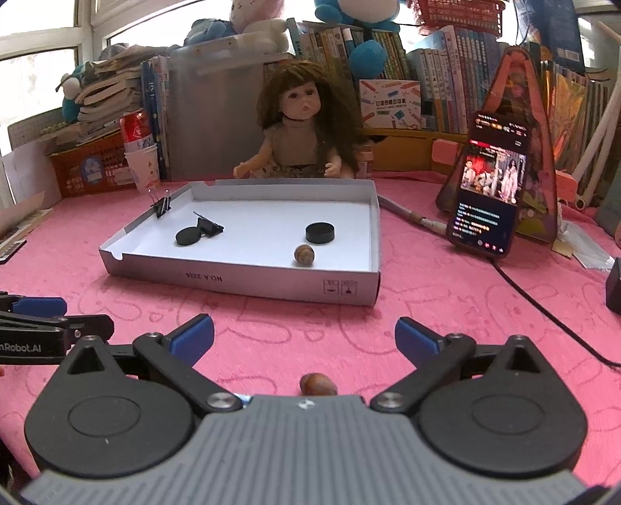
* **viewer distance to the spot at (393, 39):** 46 cm
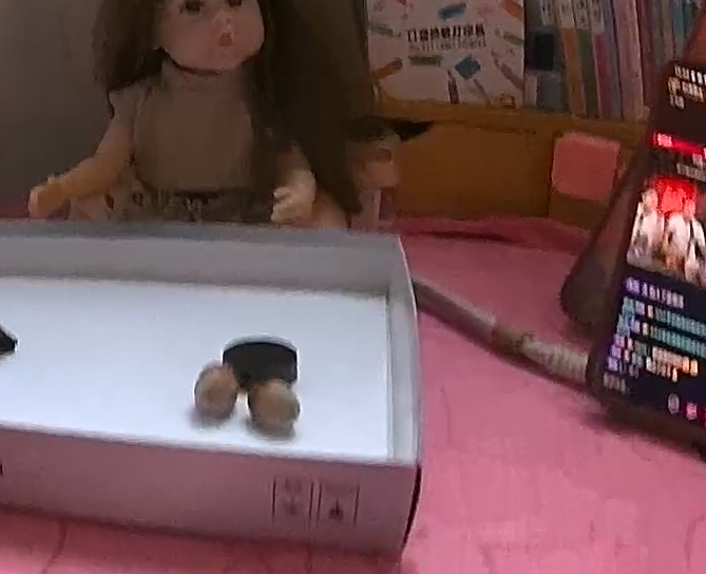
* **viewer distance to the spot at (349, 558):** 24 cm
